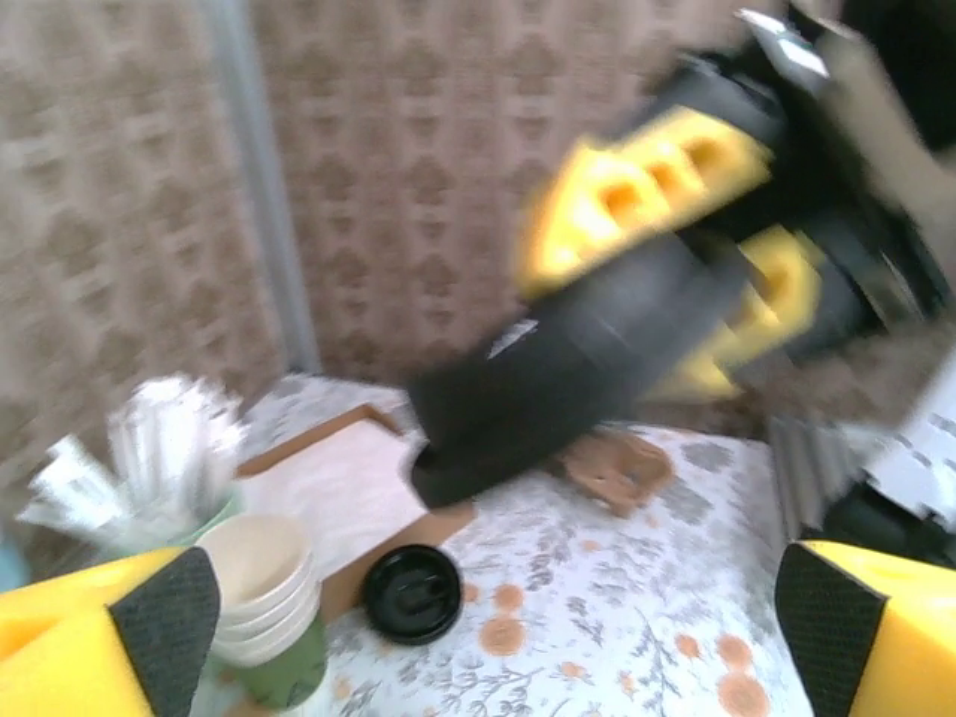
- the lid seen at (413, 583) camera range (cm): 54.6
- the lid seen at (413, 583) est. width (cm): 8.8
